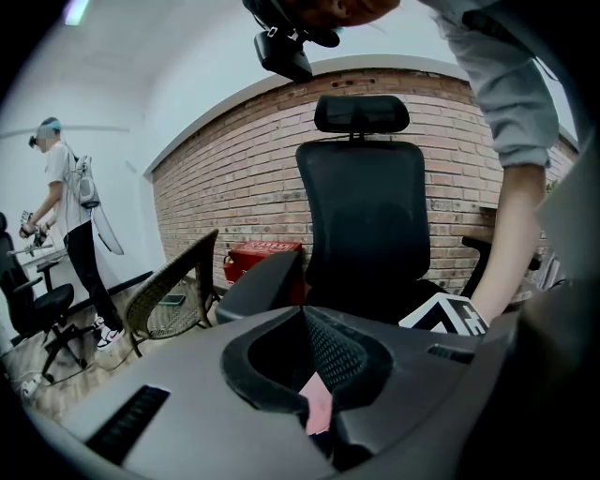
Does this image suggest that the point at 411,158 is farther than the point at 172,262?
Yes

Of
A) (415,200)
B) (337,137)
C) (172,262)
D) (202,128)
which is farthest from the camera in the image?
(202,128)

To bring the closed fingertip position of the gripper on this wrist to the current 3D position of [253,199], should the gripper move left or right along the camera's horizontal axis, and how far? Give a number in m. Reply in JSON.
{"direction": "left", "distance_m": 0.273}

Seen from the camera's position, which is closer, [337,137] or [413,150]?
[413,150]

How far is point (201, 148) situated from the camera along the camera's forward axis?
89.4 cm

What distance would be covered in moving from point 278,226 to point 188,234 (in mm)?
1017

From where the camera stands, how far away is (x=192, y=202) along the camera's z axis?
3.451 feet

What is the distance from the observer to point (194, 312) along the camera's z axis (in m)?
0.470

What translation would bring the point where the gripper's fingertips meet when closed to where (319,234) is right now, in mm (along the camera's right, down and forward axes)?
(66, -60, 373)

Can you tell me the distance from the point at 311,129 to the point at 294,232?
548mm

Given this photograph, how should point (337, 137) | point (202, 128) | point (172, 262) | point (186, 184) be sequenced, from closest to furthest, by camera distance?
point (172, 262) < point (337, 137) < point (202, 128) < point (186, 184)

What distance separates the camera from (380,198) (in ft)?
1.491

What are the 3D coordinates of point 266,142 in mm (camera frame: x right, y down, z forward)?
(-174, -531, 708)

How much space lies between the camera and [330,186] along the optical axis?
48.7 centimetres

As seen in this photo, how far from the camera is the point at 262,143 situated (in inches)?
28.21

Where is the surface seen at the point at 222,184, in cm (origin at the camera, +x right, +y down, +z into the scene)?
(-51.7, -36.3, 88.1)

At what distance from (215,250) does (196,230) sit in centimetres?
28.9

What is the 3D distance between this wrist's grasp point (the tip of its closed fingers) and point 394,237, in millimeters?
474

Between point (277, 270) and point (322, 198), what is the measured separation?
1.100ft

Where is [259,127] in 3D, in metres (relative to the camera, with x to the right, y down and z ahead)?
(-0.226, -0.648, 0.699)

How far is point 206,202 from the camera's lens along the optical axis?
0.981 metres

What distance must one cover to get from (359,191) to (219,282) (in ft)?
4.198

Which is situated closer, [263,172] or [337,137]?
[337,137]

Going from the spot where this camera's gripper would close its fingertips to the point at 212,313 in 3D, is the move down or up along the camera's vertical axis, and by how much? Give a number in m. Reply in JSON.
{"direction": "down", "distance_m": 0.562}

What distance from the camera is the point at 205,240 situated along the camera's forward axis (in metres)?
0.446

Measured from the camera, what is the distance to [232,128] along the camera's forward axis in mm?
759

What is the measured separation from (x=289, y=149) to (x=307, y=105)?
0.265 meters
